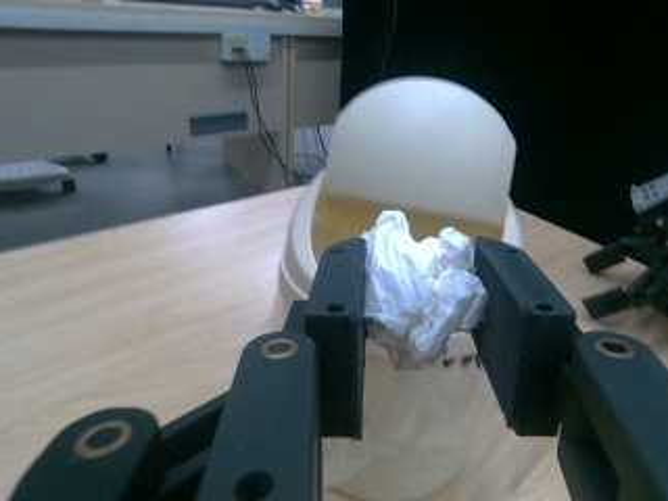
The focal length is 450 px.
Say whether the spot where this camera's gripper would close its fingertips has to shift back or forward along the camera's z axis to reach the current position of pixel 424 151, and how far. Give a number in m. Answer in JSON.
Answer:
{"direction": "forward", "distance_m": 0.096}

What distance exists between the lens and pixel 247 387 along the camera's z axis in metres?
0.06

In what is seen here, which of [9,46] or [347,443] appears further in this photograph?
[9,46]

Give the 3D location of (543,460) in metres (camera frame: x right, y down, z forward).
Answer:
(0.142, 0.142, 0.293)

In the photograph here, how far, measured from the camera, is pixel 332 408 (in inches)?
3.04

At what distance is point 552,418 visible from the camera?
2.99 inches

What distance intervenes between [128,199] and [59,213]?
24.6cm

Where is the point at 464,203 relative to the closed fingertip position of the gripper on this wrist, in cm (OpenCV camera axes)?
(4.1, -2.8, 9.7)

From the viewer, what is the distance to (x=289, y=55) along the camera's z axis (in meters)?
1.68

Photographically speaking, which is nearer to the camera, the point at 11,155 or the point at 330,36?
the point at 11,155

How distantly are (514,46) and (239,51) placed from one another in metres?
0.91

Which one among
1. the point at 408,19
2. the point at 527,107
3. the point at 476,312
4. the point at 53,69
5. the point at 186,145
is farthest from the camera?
the point at 186,145

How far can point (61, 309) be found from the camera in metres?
0.40

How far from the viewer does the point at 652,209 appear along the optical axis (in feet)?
1.28

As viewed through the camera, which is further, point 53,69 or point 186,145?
point 186,145

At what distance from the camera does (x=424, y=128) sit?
20.8 centimetres

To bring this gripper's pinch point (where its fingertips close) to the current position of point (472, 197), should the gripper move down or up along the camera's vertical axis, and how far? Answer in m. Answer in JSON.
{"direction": "up", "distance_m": 0.031}

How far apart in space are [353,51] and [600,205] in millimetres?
1069

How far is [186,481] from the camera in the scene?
0.204 ft

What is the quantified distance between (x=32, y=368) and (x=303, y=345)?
35.4cm

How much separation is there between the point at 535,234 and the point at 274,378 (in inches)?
23.39

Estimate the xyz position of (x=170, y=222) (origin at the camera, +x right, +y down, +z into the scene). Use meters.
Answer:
(-0.191, -0.033, 0.549)

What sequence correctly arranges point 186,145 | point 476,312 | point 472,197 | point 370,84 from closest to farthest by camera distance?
point 476,312 → point 472,197 → point 370,84 → point 186,145

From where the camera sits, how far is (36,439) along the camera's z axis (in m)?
0.29

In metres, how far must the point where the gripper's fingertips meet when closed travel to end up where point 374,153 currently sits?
0.11

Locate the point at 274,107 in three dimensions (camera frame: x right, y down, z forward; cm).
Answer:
(-22.2, -54.5, 174.4)

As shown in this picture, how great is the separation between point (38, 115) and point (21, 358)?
1.25 m
